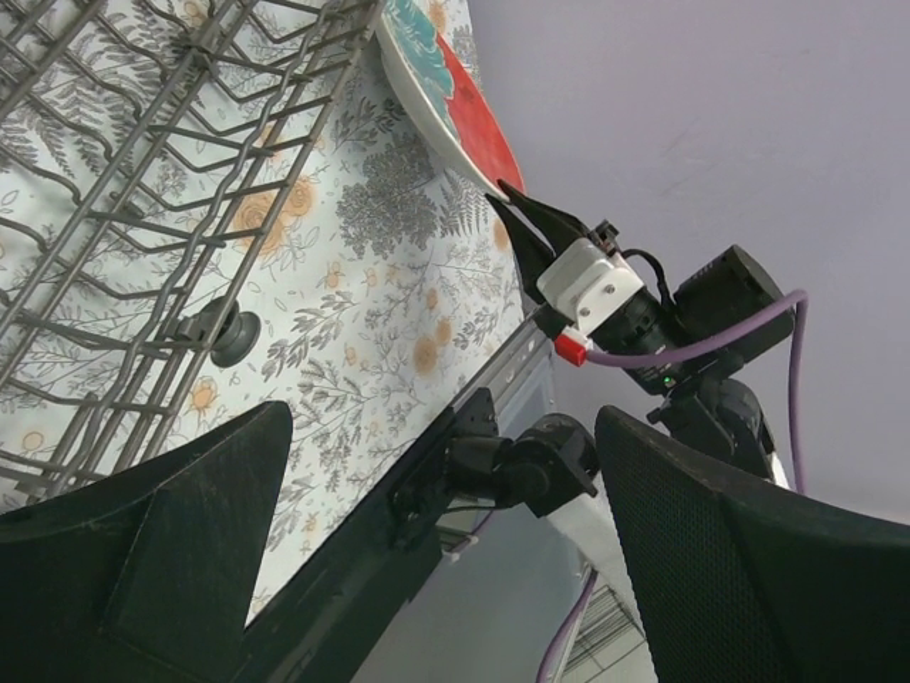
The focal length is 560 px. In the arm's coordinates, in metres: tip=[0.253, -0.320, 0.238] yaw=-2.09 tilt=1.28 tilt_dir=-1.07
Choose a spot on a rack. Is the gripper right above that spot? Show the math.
Rack: pixel (147, 110)
Going straight down, the gripper lands at: (165, 405)
Error right in the picture ≈ 0.029 m, ignoring height (the point only appears left of the landing spot because of the viewpoint)
Error up in the picture ≈ 0.147 m
Picture right, in the arm's axes = (cos(yaw), sin(yaw)) = (cos(-2.09), sin(-2.09)) = (-0.496, -0.868)
Picture up, in the arm's axes = (-sin(yaw), cos(yaw)) = (0.868, -0.496)
Move = error right * picture right + error up * picture up = 0.029 * (-0.496, -0.868) + 0.147 * (0.868, -0.496) = (0.113, -0.098) m
Target = tip + move = (0.253, -0.320) + (0.113, -0.098) = (0.366, -0.418) m
Distance to move = sqrt(0.113^2 + (-0.098)^2) = 0.150 m
Lined up (within 0.02 m)? 0.150 >= 0.02, so no
